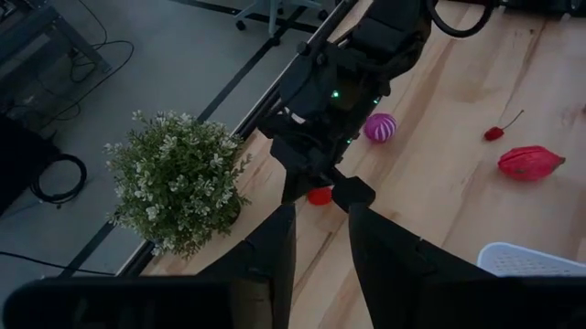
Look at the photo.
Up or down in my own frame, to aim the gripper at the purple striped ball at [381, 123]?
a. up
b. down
b
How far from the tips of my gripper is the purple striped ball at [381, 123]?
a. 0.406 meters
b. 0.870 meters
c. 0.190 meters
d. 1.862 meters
a
